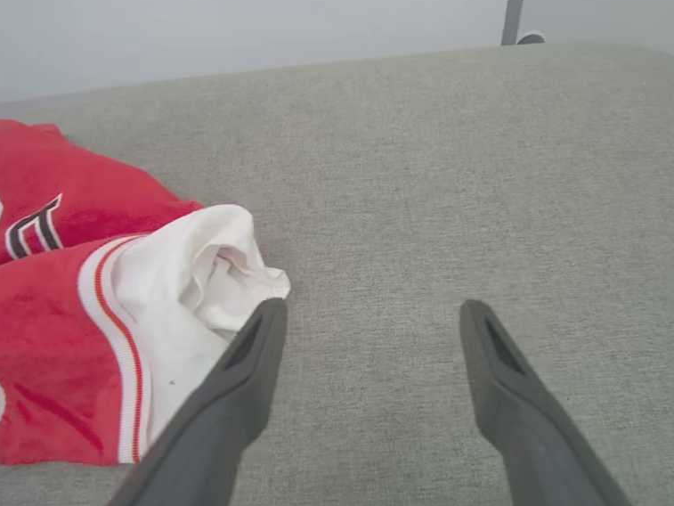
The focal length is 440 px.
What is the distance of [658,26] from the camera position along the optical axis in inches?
23.64

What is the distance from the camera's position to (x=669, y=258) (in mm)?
226

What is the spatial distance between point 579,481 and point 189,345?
156mm

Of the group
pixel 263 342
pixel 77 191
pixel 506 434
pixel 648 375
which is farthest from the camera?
pixel 77 191

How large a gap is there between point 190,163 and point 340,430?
20.5cm

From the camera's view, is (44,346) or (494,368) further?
(44,346)

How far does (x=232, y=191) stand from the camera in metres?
0.287

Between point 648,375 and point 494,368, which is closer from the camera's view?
point 494,368

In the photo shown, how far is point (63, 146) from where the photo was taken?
0.257 meters

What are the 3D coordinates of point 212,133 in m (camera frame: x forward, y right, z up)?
(0.331, -0.091, 0.089)

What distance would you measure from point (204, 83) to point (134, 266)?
0.258m

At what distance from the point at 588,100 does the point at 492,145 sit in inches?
3.94

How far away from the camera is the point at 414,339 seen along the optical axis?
215 mm

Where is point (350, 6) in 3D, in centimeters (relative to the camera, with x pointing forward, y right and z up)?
(51.2, 1.6, 29.3)

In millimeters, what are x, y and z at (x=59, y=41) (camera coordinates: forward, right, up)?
(535, -333, 254)

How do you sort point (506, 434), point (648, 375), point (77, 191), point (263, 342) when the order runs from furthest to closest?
point (77, 191) > point (648, 375) > point (263, 342) > point (506, 434)

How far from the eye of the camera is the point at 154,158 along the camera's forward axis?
316 millimetres

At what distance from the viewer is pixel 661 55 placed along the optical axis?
368 mm

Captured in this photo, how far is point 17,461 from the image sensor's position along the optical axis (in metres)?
0.204

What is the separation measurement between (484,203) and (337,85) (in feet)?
0.572

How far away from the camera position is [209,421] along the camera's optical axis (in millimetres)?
79

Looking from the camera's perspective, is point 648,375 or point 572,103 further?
point 572,103

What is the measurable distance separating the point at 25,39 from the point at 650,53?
0.681 m
